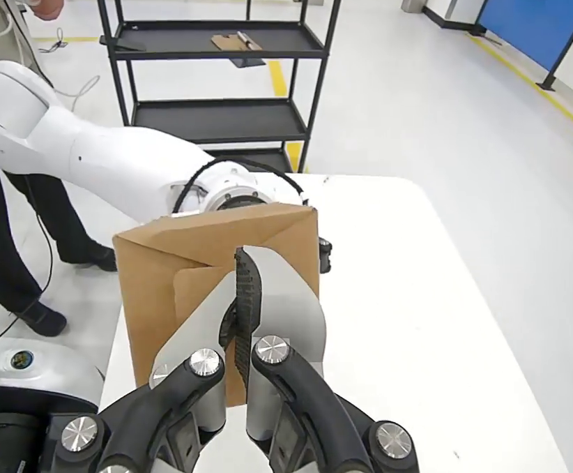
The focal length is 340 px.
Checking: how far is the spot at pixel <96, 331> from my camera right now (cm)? 107.0 cm
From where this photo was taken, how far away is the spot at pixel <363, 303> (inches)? 21.3 in
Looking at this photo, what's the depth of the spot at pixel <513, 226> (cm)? 176.9 cm
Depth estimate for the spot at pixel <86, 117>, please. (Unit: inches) 79.1 in
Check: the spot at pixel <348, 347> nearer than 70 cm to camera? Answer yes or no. Yes
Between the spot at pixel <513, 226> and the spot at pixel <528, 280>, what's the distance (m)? 0.339 m
